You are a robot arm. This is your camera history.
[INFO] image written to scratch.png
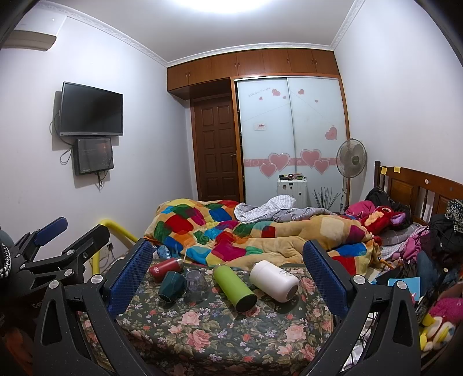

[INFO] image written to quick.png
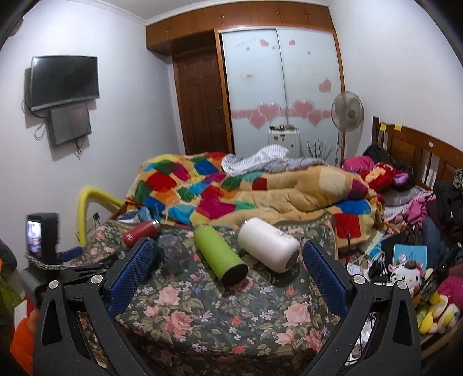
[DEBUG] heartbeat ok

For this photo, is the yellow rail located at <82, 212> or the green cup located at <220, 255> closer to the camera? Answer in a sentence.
The green cup is closest.
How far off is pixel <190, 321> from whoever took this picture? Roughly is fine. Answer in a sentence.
It's roughly 28 centimetres from the lens.
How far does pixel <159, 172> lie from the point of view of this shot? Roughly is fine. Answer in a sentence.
The depth is 97 centimetres.
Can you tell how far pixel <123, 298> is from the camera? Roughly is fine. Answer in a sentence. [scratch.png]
It's about 8 centimetres away.
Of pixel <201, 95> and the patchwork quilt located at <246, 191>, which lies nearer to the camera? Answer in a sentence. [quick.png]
Pretty sure it's the patchwork quilt located at <246, 191>.
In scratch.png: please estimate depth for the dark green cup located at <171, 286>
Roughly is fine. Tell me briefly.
Depth: 45 centimetres.
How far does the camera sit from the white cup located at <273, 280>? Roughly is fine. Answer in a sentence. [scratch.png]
The depth is 41 centimetres.
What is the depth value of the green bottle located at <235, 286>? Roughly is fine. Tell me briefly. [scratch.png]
43 centimetres, roughly.
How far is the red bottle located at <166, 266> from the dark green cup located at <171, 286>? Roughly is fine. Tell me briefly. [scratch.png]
~12 centimetres
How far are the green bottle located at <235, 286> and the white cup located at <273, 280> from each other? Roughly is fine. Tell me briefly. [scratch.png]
Around 11 centimetres.
